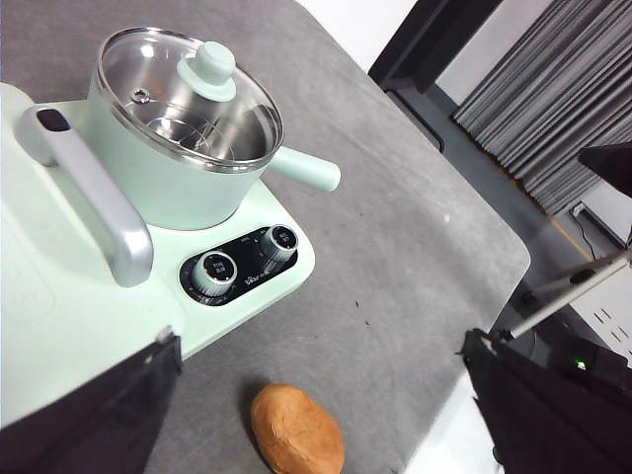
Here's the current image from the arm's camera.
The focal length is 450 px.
Q: Suppose the robot's fingers can barely span the knob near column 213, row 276. Would they span the lid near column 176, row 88?
A: no
Q: Suppose the image were accidentally flipped top-to-bottom. On which side of centre would the lid then be, left or right?
A: left
